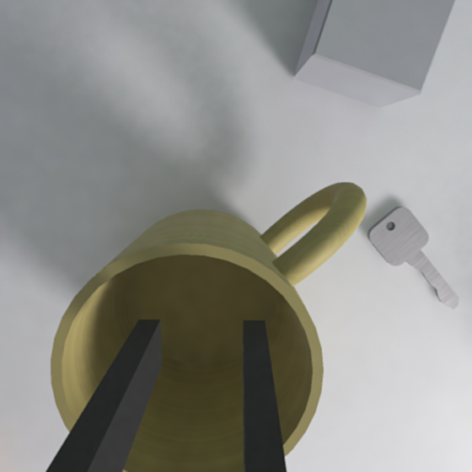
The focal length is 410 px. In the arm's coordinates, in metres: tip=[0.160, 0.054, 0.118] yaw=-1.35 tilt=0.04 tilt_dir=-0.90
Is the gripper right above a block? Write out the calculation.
Block: pixel (373, 47)
Going straight down, the gripper lands at: (210, 270)
Error right in the image ≈ 0.054 m
Error up in the image ≈ 0.084 m
Image right, in the arm's axes = (cos(yaw), sin(yaw)) = (cos(-1.35), sin(-1.35)) = (0.219, -0.976)
Image up, in the arm's axes = (-sin(yaw), cos(yaw)) = (0.976, 0.219)
Move = error right × image right + error up × image up = 0.054 × (0.219, -0.976) + 0.084 × (0.976, 0.219) = (0.094, -0.034) m
Goal = tip + move = (0.160, 0.054) + (0.094, -0.034) = (0.254, 0.020) m
Distance to move = √(0.094² + (-0.034)²) = 0.100 m
Lined up (within 0.02 m)? 0.100 ≥ 0.02, so no
